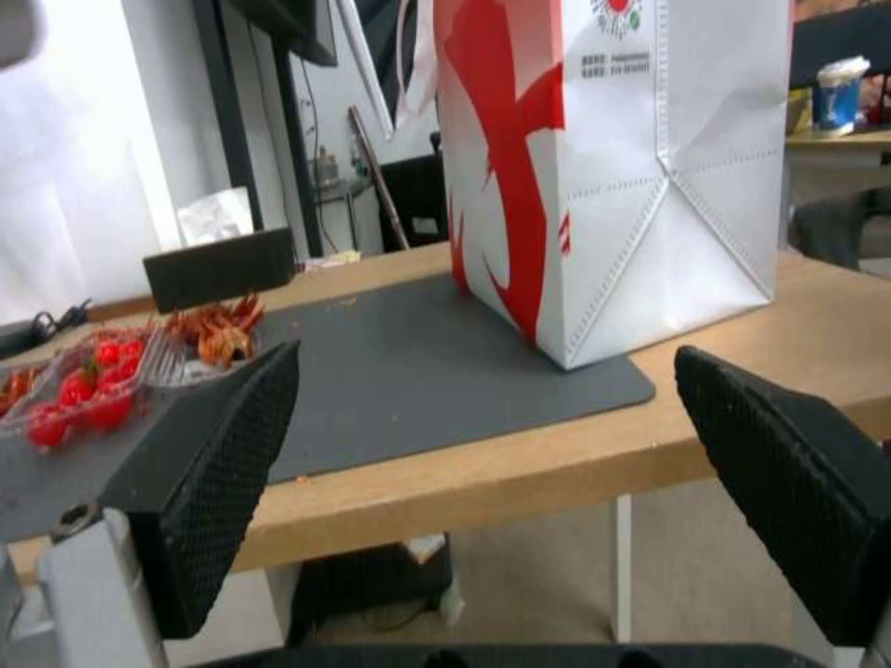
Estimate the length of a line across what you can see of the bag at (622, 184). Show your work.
Physical size ≈ 30.1 cm
Edge pixels: (446, 184), (781, 184)
Apparent size = 781 - 446 = 335 px
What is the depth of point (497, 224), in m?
0.397
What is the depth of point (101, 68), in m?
0.788
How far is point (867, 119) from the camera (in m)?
1.060
